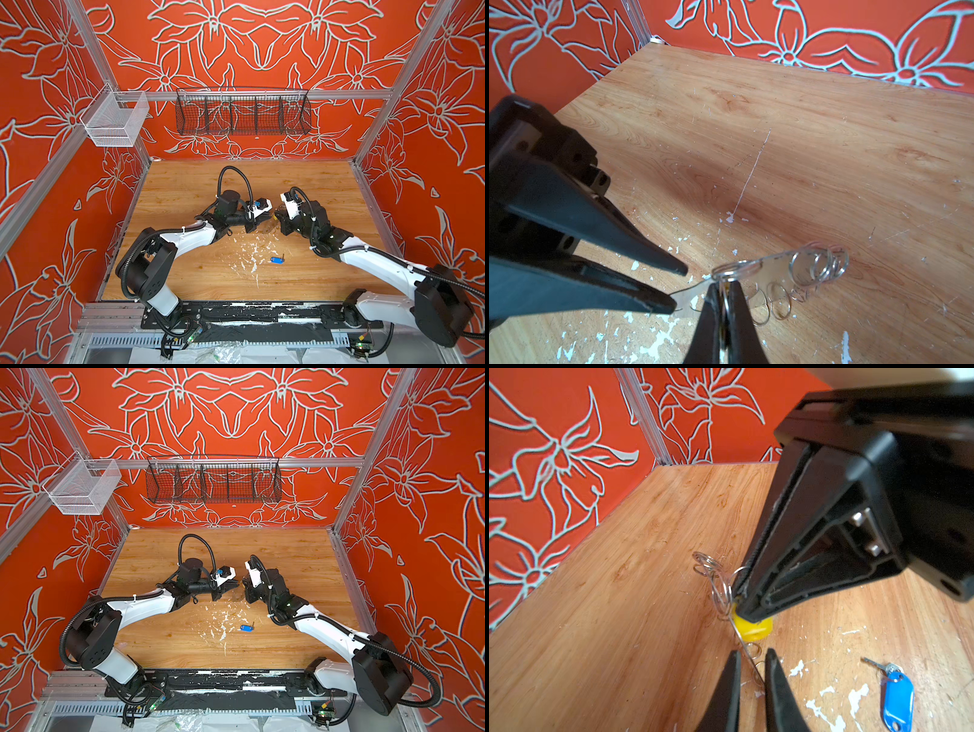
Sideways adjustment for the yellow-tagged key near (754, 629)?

Around 0.3 centimeters to the right.

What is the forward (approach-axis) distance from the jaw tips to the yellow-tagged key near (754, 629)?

2.1 centimeters or so.

